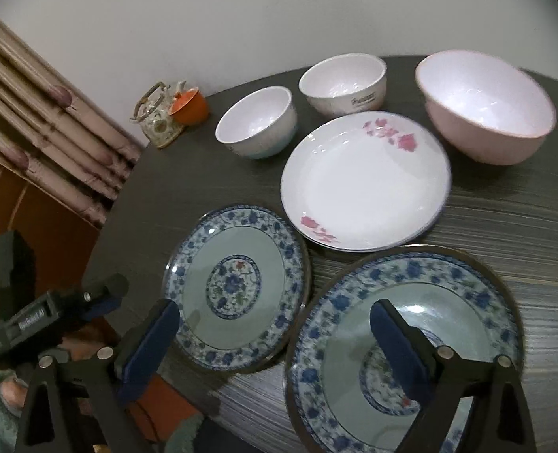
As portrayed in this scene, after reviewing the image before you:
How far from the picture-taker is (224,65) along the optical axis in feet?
1.536

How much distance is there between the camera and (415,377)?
0.205ft

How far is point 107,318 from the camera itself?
0.350 metres

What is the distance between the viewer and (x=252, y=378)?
0.199 metres

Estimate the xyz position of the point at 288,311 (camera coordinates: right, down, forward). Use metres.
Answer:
(0.008, 0.073, 0.201)

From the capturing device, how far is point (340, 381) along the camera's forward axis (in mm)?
160

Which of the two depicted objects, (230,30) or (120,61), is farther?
(120,61)

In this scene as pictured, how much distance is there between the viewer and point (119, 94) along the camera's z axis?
0.635m

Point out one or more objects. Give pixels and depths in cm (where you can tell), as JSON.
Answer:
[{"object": "white flowered plate", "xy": [365, 182], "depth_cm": 23.5}, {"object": "small blue plate", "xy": [236, 288], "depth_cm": 24.7}, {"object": "large blue plate", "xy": [347, 366], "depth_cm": 16.4}, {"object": "pink bowl", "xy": [484, 107]}, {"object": "dark table", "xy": [513, 216]}]

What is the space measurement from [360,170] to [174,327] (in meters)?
0.224

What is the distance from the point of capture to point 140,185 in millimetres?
508

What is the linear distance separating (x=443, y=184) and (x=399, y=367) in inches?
6.46

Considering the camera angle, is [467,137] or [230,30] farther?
[230,30]

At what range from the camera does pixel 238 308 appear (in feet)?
0.770

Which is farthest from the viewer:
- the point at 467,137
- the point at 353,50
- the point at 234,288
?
the point at 353,50

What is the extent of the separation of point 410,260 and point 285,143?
0.207 metres

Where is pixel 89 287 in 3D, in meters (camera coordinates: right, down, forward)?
(-0.139, 0.044, 0.135)

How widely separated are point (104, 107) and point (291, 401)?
3.647 ft
